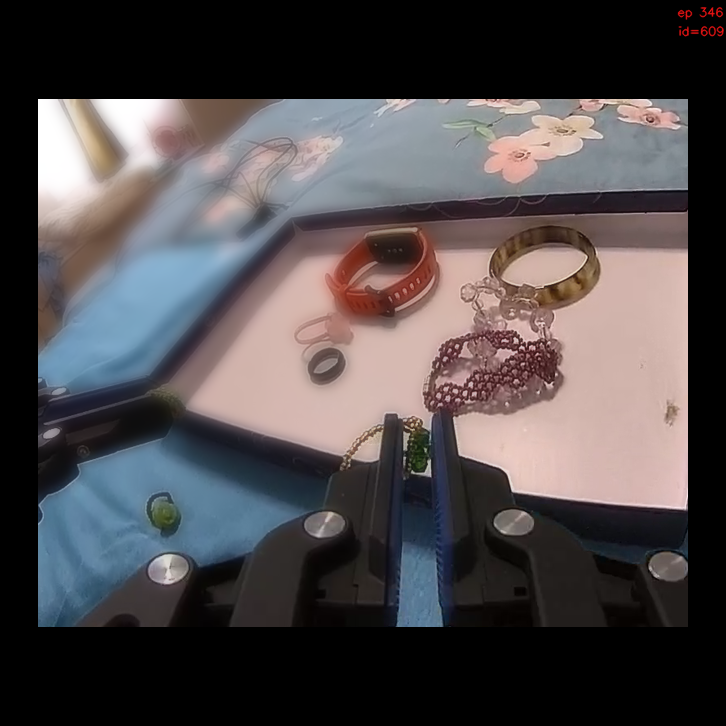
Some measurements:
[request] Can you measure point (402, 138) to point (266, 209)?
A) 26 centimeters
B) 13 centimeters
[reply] A
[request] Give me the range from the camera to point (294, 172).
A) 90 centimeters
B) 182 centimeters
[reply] A
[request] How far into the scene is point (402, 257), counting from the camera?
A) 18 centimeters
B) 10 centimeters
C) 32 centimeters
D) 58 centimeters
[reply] C
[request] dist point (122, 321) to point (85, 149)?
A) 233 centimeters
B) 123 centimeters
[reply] A
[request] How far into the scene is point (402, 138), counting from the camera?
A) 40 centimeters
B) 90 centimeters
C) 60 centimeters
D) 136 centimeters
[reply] C
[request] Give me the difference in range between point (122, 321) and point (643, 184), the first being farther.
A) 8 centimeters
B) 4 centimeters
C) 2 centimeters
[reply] A
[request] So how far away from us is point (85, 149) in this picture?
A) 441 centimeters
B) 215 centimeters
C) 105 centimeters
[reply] B
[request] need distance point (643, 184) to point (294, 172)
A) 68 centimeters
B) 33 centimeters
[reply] A
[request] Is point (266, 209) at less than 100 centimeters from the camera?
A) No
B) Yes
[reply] B
